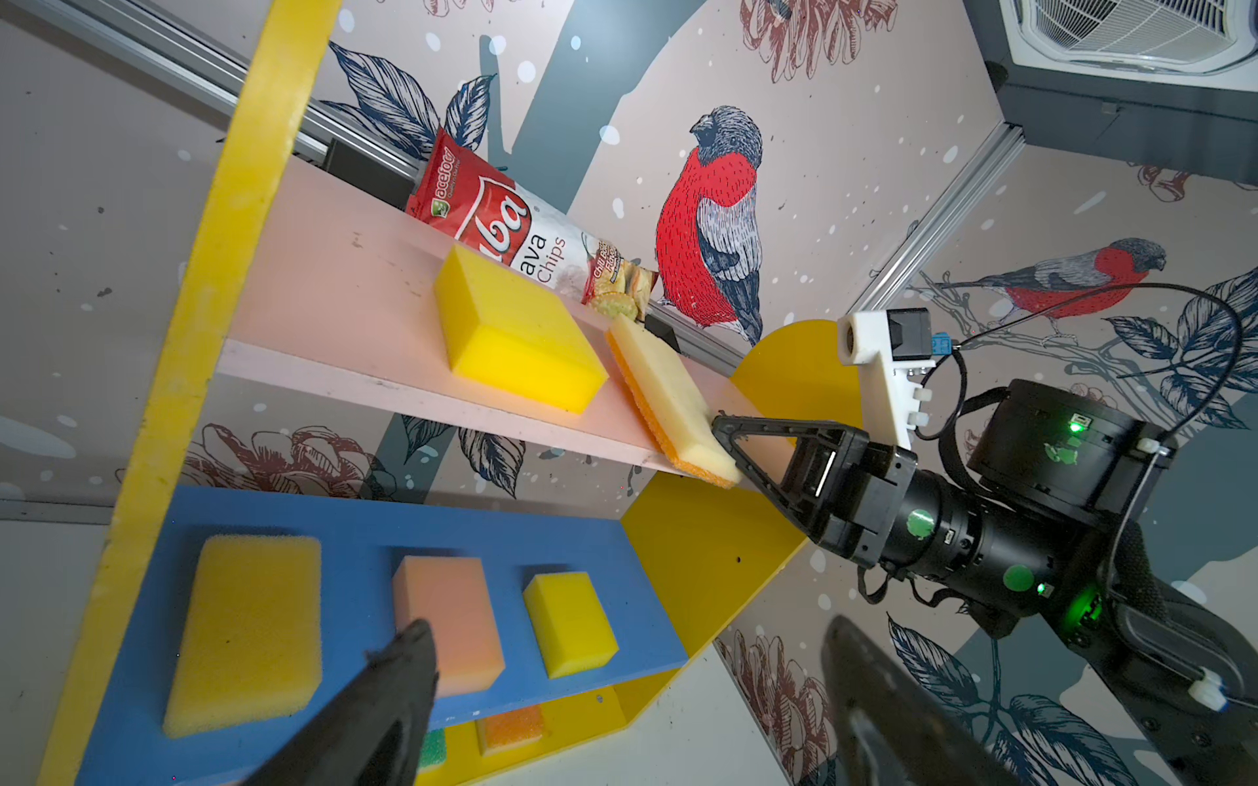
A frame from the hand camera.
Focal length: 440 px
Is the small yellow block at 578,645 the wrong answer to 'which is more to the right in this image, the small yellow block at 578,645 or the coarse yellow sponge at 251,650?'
no
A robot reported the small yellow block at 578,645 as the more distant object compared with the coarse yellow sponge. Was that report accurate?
yes
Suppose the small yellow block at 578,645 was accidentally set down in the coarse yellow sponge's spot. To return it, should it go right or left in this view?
right
